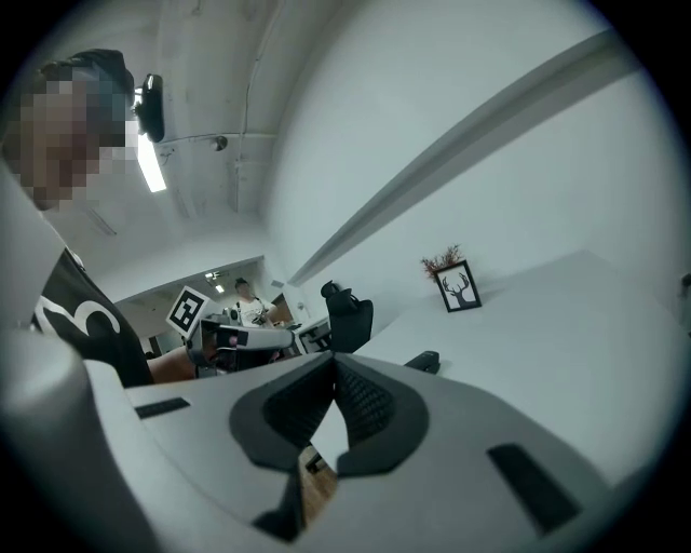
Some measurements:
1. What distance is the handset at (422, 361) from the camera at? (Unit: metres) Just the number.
0.338
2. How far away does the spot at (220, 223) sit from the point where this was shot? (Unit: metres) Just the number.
2.256
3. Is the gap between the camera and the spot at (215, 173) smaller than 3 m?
yep
